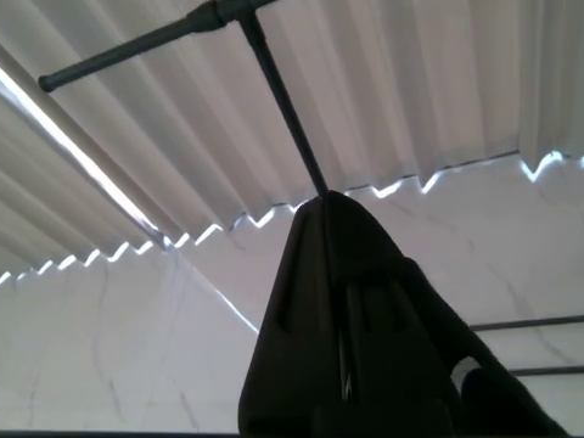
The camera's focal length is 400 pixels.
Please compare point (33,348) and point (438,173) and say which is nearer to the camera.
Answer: Point (438,173)
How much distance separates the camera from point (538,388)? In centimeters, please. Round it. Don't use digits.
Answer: One hundred five centimetres
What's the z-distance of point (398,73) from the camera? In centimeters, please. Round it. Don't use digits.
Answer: One hundred twenty-five centimetres
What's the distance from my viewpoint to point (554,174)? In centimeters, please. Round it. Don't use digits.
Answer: One hundred forty-four centimetres
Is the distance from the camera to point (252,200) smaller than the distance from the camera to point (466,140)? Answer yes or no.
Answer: No
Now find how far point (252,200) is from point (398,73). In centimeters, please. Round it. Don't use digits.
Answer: Seventy-nine centimetres
